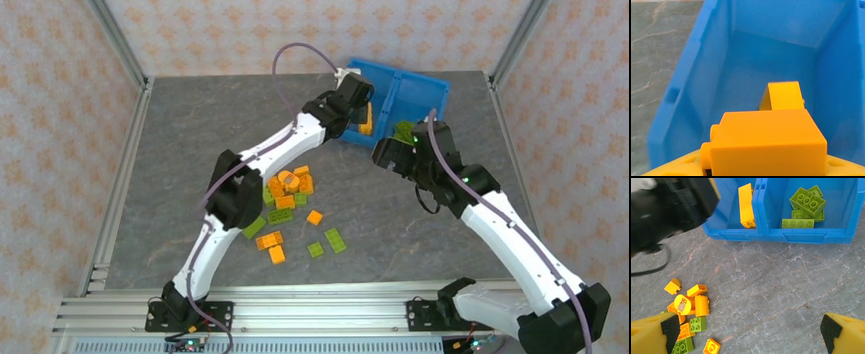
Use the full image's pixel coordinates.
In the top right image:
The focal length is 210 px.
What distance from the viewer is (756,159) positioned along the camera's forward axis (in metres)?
0.063

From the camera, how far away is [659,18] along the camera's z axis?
30.9cm

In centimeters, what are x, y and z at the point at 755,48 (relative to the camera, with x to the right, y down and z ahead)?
(1.1, -5.6, 29.8)

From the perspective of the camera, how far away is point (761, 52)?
0.970ft

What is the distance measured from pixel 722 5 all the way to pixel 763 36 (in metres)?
0.113

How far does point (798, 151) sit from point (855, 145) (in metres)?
0.115

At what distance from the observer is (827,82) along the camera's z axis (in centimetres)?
23.9

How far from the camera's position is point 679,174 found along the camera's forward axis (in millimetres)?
71

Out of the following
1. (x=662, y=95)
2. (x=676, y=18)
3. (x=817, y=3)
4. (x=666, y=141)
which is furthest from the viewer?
(x=676, y=18)

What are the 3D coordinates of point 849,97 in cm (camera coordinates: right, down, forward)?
(8.9, 0.9, 17.8)

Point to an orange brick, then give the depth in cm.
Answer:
(767,162), 6.4 cm

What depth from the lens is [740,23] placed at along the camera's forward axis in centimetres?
29.2

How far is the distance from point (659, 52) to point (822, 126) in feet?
0.743

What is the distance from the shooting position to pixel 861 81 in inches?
6.40

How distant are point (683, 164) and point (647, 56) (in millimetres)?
239

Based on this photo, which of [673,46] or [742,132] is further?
[673,46]

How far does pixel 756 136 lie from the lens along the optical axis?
68 mm

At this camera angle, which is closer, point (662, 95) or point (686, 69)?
point (686, 69)
